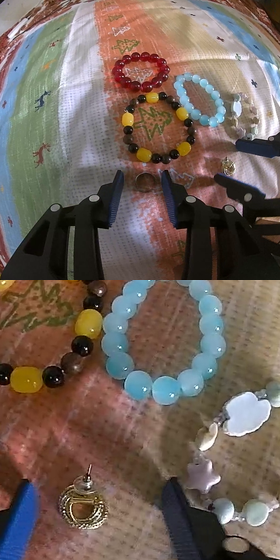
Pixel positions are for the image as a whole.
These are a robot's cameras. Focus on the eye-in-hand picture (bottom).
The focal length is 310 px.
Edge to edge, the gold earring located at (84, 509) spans 1.9 cm.
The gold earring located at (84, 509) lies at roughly 11.7 cm from the camera.
